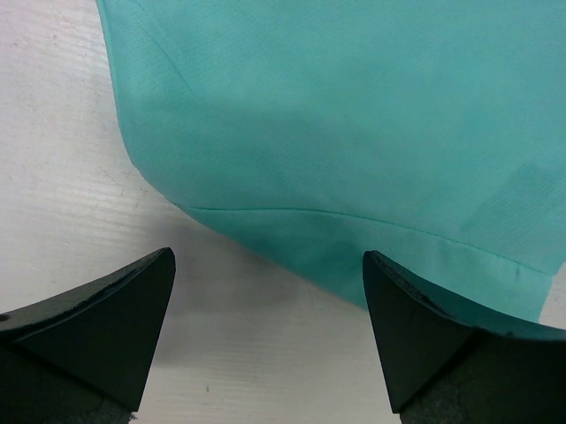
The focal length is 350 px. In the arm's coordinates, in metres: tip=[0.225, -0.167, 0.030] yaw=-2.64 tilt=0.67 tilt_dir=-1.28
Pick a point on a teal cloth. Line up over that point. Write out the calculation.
Teal cloth: at (325, 132)
Where the gripper would land: (266, 248)
Offset right in the picture: about 0.026 m
Offset up in the picture: about 0.052 m
Picture right, in the arm's axes = (cos(yaw), sin(yaw)) = (cos(-2.64), sin(-2.64)) = (-0.877, -0.481)
Picture up, in the arm's axes = (-sin(yaw), cos(yaw)) = (0.481, -0.877)
Move = offset right * picture right + offset up * picture up = 0.026 * (-0.877, -0.481) + 0.052 * (0.481, -0.877) = (0.002, -0.058) m
New position = tip + move = (0.225, -0.167) + (0.002, -0.058) = (0.227, -0.225) m
Distance to move = sqrt(0.002^2 + (-0.058)^2) = 0.058 m
Lined up already (within 0.02 m)? 0.058 >= 0.02, so no
